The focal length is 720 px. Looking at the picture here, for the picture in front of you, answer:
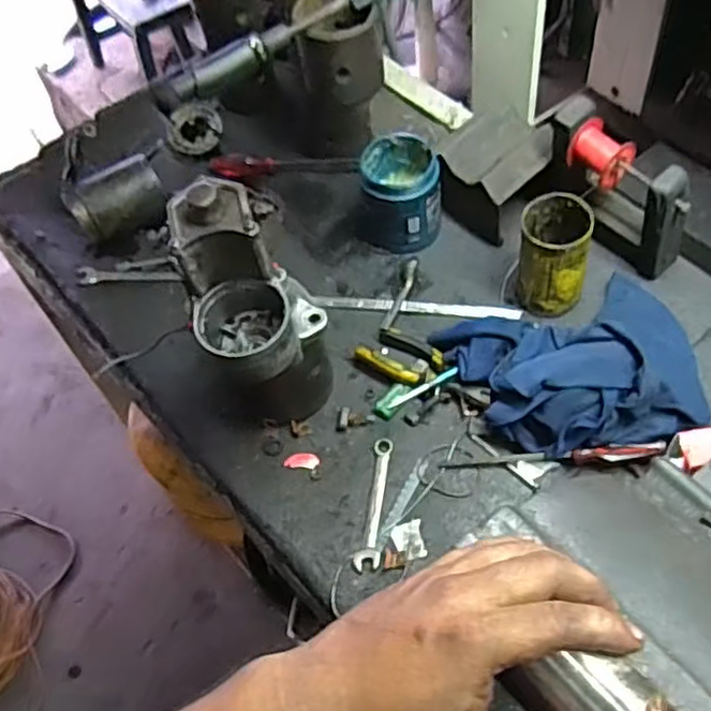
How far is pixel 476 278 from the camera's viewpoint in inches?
34.90

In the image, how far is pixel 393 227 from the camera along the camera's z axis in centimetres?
89.3

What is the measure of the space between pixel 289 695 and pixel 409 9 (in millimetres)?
2249

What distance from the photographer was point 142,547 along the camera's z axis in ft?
5.34

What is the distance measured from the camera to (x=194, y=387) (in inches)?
33.55

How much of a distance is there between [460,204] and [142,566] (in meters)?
1.13

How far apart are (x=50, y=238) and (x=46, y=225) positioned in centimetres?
1.9

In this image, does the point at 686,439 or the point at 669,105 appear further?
the point at 669,105

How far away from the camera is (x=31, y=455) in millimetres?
1869

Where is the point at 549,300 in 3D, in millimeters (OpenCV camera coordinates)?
(220, -58, 811)

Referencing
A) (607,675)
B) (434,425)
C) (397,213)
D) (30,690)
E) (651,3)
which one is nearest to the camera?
(607,675)

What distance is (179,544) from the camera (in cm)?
162.3

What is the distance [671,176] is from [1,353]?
1.82 metres

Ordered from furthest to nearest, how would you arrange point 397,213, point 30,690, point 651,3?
point 30,690
point 651,3
point 397,213

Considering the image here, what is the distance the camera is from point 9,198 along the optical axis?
41.84 inches

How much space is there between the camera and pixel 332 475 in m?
0.76

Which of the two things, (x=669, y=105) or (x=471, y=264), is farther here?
(x=669, y=105)

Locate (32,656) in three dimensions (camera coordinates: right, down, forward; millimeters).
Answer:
(-679, 643, 1514)

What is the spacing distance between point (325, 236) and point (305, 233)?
0.085ft

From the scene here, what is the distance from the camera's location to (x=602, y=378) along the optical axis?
26.56 inches

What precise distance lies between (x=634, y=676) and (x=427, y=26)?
227.3 cm

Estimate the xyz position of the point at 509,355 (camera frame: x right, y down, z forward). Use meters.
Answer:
(0.163, 0.003, 0.751)

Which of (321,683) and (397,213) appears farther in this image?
(397,213)
